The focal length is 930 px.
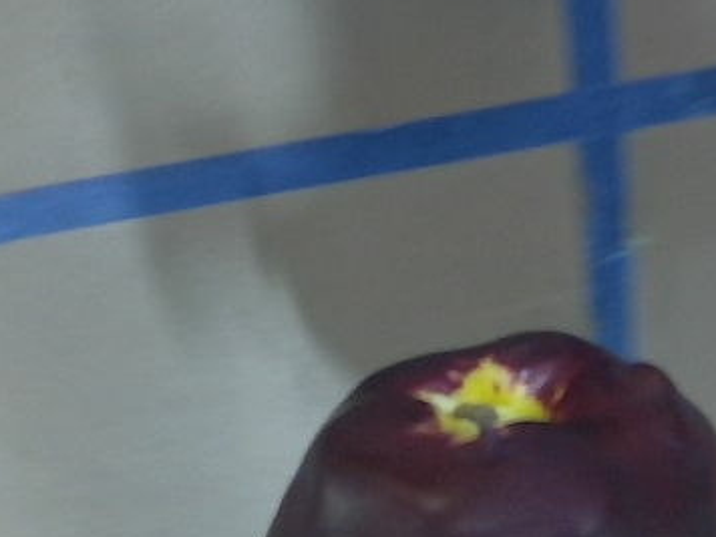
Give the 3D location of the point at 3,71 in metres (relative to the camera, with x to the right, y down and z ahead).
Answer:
(-0.070, -0.039, 0.188)

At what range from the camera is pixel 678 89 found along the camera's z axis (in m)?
0.194

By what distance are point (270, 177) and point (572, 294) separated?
7.3cm

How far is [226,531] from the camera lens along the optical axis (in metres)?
0.231

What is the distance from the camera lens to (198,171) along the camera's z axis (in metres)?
0.198

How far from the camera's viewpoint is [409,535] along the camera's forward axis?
14.5 cm

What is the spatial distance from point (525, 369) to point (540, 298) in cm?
4.8

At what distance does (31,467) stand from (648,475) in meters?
0.144

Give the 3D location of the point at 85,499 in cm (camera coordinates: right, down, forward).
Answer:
(-6.4, 5.5, 22.5)

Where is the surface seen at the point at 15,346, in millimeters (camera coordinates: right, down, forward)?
(-75, 17, 210)

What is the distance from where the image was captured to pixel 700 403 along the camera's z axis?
22.3cm

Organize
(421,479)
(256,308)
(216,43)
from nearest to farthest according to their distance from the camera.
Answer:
(421,479)
(216,43)
(256,308)

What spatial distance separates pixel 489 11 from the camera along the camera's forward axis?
7.37 inches

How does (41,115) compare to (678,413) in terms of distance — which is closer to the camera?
(678,413)

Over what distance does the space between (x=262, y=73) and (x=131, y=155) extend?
3.2cm

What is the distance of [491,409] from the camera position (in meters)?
0.159

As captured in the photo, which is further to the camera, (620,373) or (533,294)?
(533,294)

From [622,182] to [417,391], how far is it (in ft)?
0.235

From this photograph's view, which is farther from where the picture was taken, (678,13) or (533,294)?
(533,294)

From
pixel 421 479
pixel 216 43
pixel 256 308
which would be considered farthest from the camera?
pixel 256 308

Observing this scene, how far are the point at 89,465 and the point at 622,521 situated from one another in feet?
0.433

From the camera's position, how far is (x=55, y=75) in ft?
0.620

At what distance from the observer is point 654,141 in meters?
0.198
